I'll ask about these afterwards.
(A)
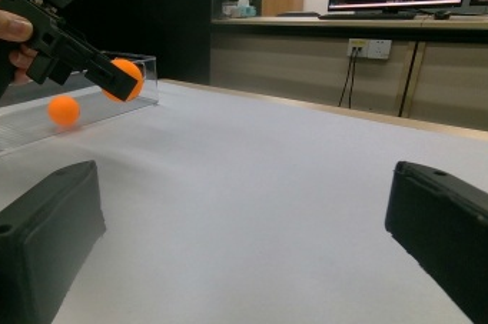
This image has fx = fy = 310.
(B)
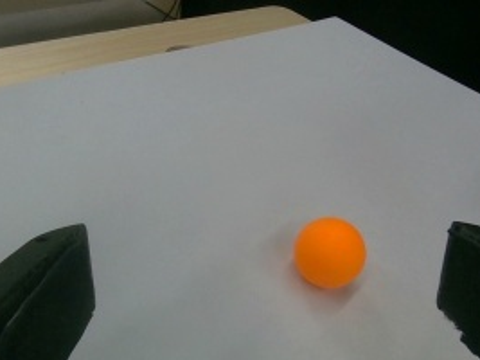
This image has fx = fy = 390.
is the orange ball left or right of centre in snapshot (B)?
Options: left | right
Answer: right
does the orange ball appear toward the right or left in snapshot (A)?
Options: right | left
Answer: left
